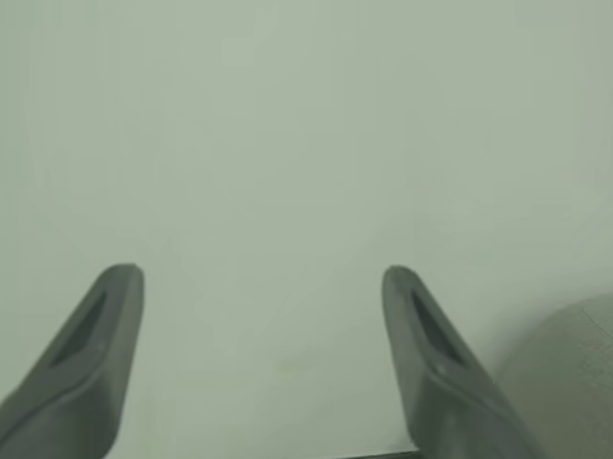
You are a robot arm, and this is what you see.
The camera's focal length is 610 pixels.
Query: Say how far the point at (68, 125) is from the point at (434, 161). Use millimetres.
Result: 348 millimetres
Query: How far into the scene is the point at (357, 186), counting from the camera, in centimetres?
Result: 59.4 centimetres
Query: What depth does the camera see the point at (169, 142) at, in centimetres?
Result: 51.2 centimetres
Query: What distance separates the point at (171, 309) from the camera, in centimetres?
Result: 59.0 centimetres
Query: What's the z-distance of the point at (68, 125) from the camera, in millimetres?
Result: 478 millimetres
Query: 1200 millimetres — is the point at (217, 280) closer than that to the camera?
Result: Yes
